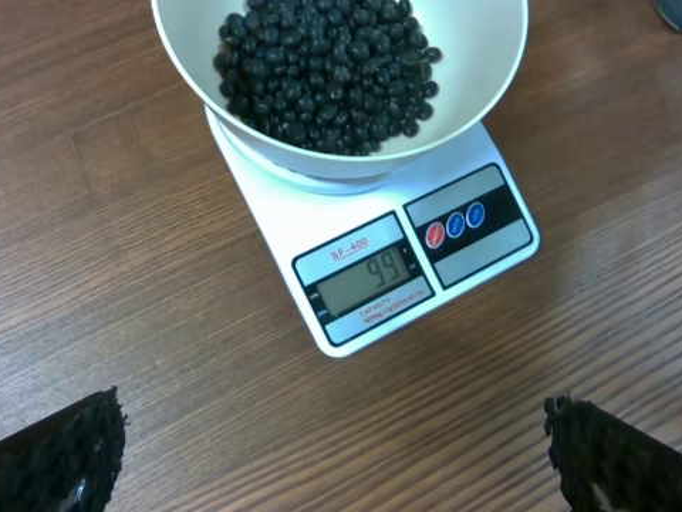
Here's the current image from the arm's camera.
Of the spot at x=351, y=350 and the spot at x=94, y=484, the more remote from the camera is the spot at x=351, y=350.
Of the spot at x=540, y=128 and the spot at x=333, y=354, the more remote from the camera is the spot at x=540, y=128.
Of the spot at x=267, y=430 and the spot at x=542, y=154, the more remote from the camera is the spot at x=542, y=154.
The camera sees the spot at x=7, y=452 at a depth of 66 mm.
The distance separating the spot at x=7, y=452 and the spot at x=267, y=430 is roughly 205 mm.
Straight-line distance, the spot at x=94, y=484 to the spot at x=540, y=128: 322 mm.
